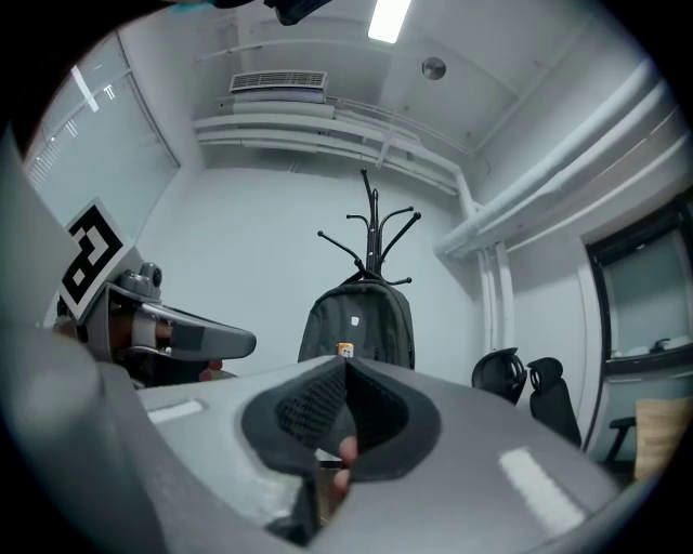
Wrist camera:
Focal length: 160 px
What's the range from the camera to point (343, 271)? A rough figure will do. Approximately 130 cm
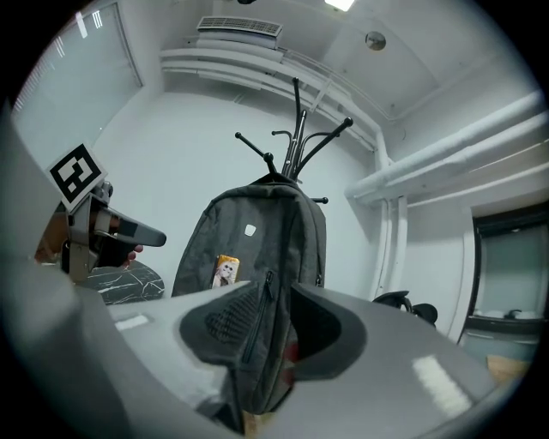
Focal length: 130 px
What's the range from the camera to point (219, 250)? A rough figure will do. Approximately 25 cm
